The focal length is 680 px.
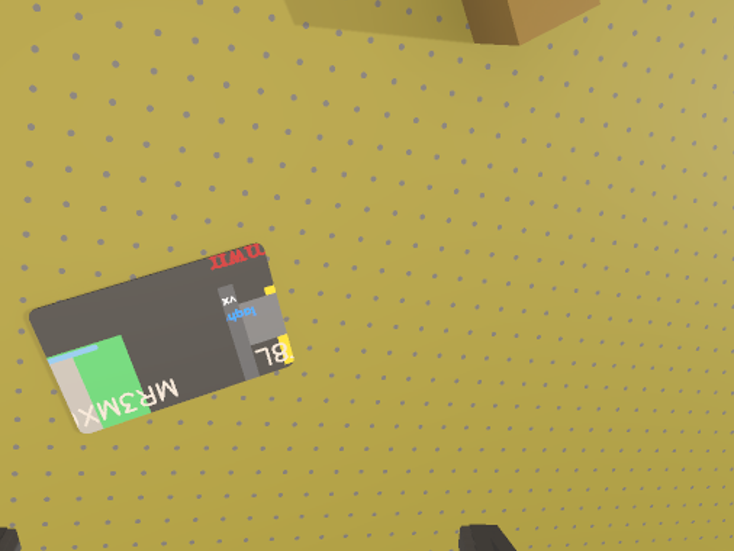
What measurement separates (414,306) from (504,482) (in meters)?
0.113

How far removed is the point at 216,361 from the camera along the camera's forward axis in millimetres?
259

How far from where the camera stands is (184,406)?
262 millimetres

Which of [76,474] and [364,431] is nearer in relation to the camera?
[76,474]

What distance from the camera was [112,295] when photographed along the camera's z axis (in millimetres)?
237

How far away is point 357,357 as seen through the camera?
0.920ft

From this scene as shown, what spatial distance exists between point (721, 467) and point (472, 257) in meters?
0.216

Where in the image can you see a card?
[164, 337]

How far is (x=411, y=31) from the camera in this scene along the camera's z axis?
24.3cm

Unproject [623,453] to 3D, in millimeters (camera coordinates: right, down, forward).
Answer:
(132, 92, 353)

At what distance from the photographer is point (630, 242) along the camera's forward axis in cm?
30.7

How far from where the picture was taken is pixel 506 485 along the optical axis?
333 mm

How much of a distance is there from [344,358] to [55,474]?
0.399ft

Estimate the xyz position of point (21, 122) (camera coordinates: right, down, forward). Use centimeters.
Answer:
(-10.9, -4.8, 21.1)

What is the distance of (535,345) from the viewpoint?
1.016 feet

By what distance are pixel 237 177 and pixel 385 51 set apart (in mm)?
69
